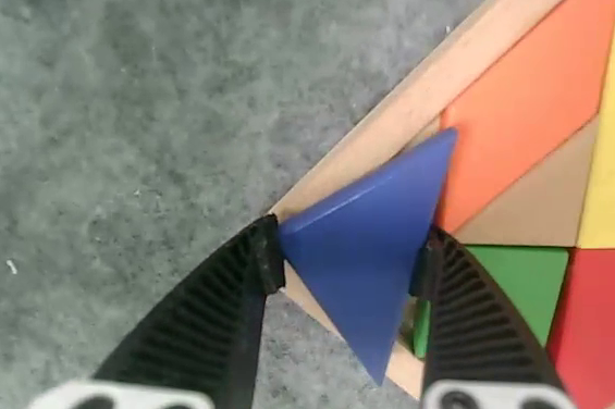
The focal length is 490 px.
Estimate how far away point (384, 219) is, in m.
0.113
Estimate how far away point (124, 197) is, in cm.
12.9
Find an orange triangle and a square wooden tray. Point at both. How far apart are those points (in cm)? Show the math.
Orange triangle: pixel (533, 85), depth ~ 11.1 cm
Square wooden tray: pixel (512, 22), depth ~ 10.8 cm
Offset across the image ~ 1.5 cm
Depth offset = 11.1 - 10.8 = 0.3 cm
Distance = sqrt(offset across the image**2 + depth offset**2) = sqrt(1.5**2 + 0.3**2) = 1.5 cm
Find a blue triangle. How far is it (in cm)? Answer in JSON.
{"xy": [365, 226], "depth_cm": 11.4}
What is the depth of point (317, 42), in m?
0.116
